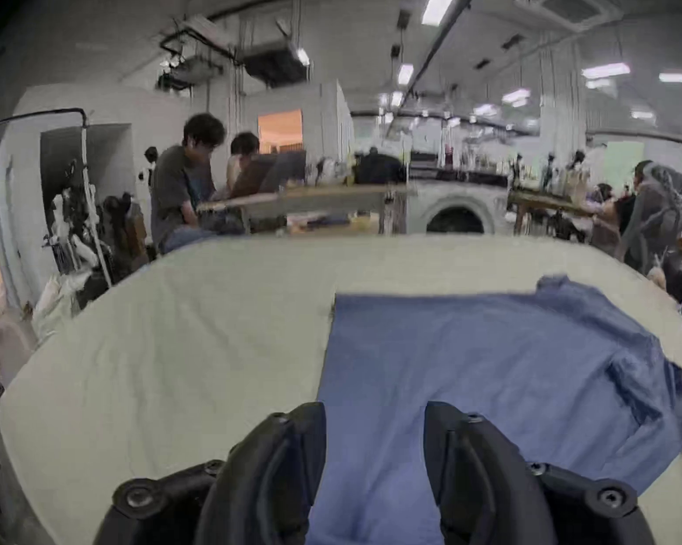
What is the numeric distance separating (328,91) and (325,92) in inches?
3.16

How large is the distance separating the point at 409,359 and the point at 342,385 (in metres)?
0.098

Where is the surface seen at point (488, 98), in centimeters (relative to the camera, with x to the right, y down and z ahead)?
(443.4, -572.6, 579.6)

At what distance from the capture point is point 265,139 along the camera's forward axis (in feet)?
17.820

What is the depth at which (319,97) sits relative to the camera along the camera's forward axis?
196.30 inches

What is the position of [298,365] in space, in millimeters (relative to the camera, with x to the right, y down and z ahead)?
(-60, 125, 321)

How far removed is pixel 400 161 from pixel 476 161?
1.484ft

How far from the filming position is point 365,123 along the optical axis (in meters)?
6.763

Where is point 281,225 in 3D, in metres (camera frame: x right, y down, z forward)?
(-0.474, -0.375, 1.935)

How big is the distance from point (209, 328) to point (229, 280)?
22.1cm

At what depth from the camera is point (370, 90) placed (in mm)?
6267

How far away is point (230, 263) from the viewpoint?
29.11 inches

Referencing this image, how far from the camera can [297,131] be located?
5369mm

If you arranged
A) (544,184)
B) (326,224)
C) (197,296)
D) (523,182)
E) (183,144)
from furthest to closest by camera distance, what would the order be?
(523,182), (544,184), (326,224), (183,144), (197,296)

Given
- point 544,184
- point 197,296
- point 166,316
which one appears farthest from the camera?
point 544,184

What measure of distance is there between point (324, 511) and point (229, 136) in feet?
20.540

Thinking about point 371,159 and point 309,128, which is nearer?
point 371,159

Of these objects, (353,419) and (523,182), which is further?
(523,182)

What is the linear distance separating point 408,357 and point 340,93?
6.744 m

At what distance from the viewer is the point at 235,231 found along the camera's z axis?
53.34 inches

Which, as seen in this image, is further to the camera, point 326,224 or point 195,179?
point 326,224

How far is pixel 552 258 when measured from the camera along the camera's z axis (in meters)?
0.674

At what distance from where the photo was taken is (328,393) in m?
0.272
